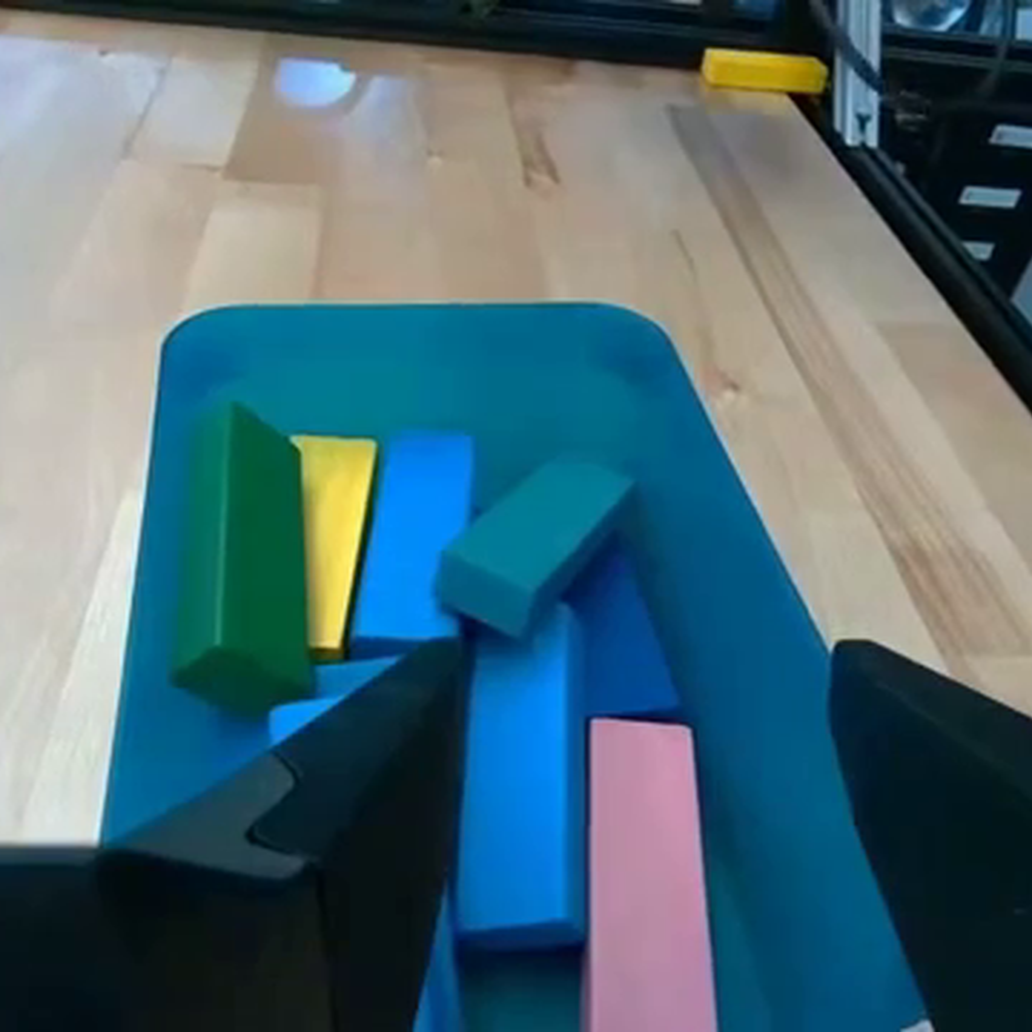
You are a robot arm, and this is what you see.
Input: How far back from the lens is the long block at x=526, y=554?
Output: That's 0.212 meters.
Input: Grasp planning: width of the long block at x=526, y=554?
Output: Just about 0.025 meters.
